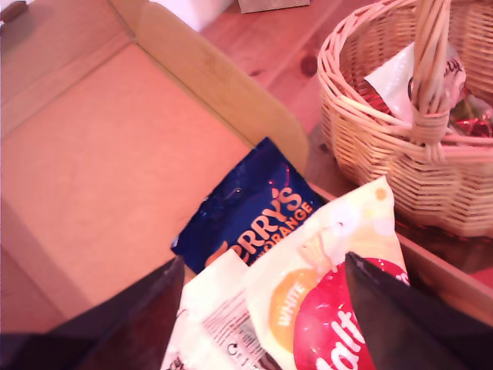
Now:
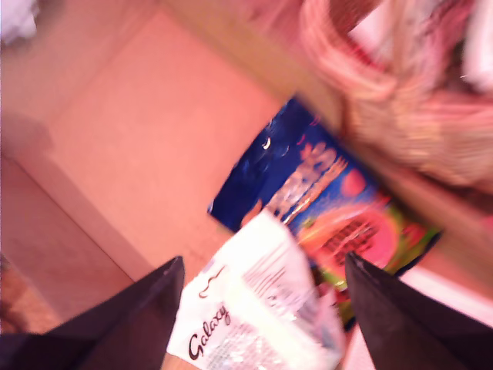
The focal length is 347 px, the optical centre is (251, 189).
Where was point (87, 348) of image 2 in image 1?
on the gripper
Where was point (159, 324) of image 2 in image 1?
on the gripper
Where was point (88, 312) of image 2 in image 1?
on the gripper
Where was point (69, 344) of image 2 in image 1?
on the gripper
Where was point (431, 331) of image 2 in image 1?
on the gripper
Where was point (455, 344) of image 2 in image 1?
on the gripper
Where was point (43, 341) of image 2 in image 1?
on the gripper
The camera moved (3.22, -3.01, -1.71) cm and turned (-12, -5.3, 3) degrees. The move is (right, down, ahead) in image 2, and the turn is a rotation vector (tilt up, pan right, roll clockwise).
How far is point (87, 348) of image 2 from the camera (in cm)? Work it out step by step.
Match in image 1: it moves with the camera, so can't triangulate
Estimated depth ≈ 7.3 cm
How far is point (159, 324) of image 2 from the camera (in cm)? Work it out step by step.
Match in image 1: it moves with the camera, so can't triangulate
Estimated depth ≈ 10.7 cm
